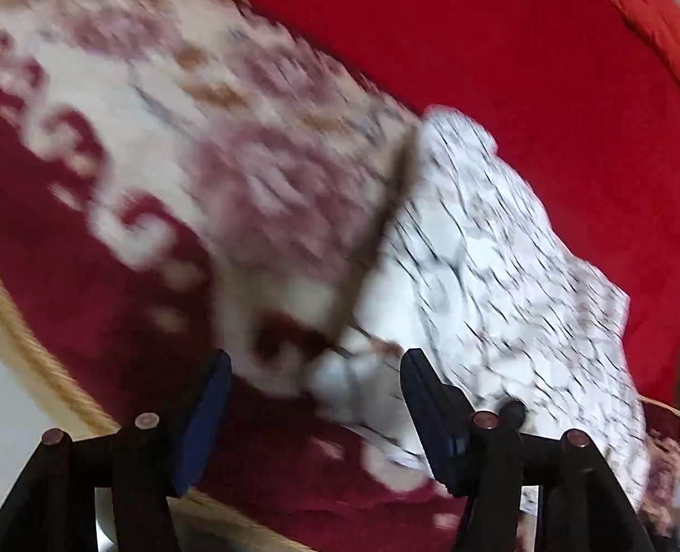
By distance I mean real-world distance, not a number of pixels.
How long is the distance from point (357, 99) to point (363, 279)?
9.07 inches

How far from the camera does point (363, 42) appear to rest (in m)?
0.410

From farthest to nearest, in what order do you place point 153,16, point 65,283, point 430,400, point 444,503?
point 153,16 → point 444,503 → point 65,283 → point 430,400

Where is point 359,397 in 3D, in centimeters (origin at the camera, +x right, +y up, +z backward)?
(1.0, -5.8, -15.4)

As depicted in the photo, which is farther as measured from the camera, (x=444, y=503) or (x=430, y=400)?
(x=444, y=503)

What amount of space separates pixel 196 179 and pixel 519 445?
0.681ft

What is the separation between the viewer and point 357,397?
0.154m

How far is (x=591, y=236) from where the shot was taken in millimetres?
460

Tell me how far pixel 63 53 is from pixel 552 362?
47.6 centimetres

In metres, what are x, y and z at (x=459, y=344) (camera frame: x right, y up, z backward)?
(0.068, -0.038, -0.179)

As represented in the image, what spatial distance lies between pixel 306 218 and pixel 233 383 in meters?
0.110

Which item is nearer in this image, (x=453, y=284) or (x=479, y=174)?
(x=453, y=284)

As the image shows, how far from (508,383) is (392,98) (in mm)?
354

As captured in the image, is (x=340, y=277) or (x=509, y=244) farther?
(x=509, y=244)

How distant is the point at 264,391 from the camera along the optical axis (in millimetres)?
160

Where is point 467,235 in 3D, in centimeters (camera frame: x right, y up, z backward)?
(9.1, 2.8, -22.6)

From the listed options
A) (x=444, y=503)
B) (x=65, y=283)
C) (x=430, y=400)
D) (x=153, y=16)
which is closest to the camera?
(x=430, y=400)

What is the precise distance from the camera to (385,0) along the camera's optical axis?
390 millimetres

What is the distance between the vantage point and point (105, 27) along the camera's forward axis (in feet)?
0.681

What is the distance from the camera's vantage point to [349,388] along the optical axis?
153 millimetres

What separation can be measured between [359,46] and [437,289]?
1.363ft

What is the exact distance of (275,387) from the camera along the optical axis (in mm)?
163

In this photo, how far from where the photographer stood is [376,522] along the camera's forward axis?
15.9 cm
